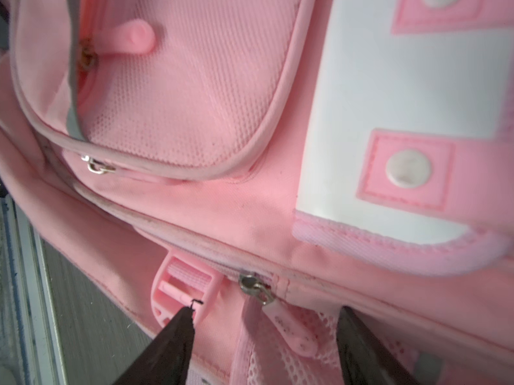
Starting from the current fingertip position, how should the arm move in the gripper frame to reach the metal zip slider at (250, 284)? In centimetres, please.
Left by 0.7 centimetres; up by 0.5 centimetres; forward by 1.1 centimetres

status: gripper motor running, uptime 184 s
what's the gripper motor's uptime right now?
the gripper motor's uptime is 184 s.

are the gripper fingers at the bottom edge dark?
yes, they're dark

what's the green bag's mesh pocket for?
the bag's pink, not green

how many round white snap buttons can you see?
two

